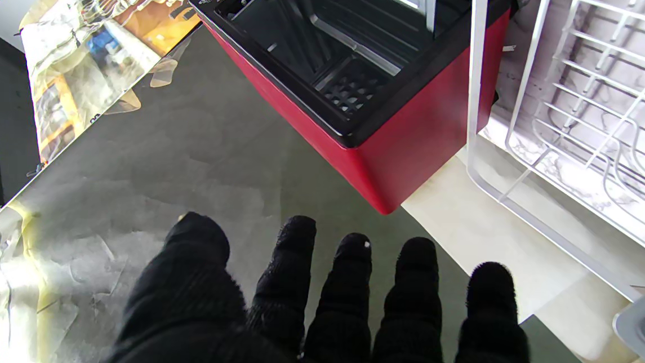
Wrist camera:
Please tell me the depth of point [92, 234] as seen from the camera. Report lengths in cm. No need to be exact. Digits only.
81
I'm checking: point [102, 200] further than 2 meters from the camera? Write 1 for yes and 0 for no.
0
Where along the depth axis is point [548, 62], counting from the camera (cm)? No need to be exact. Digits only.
28
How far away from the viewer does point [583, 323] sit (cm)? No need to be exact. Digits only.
46
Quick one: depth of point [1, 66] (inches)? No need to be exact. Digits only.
154
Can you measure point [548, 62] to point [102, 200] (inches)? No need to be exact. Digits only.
39
